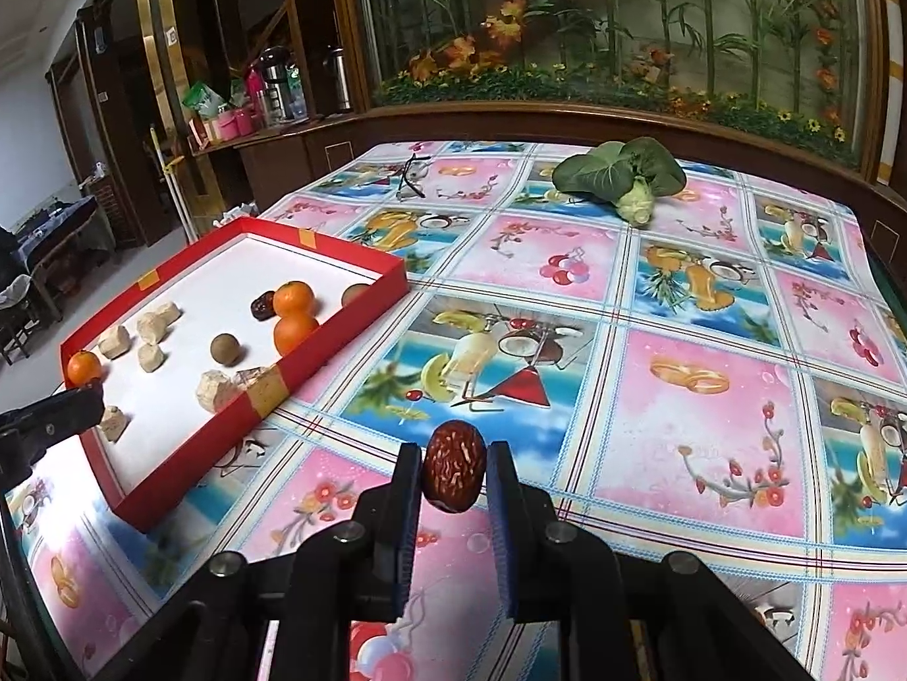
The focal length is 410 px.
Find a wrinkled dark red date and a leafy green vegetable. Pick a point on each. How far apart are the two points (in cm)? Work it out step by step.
Wrinkled dark red date: pixel (453, 465), depth ≈ 10.6 cm
Leafy green vegetable: pixel (628, 176), depth ≈ 33.4 cm
Difference across the image ≈ 26.2 cm
Depth difference = 33.4 - 10.6 = 22.8 cm
Total distance = sqrt(difference across the image^2 + depth difference^2) = sqrt(26.2^2 + 22.8^2) = 34.7 cm
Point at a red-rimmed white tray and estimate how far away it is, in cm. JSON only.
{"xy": [153, 482], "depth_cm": 16.1}
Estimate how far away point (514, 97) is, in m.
1.064
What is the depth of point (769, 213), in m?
0.335
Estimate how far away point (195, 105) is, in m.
1.324
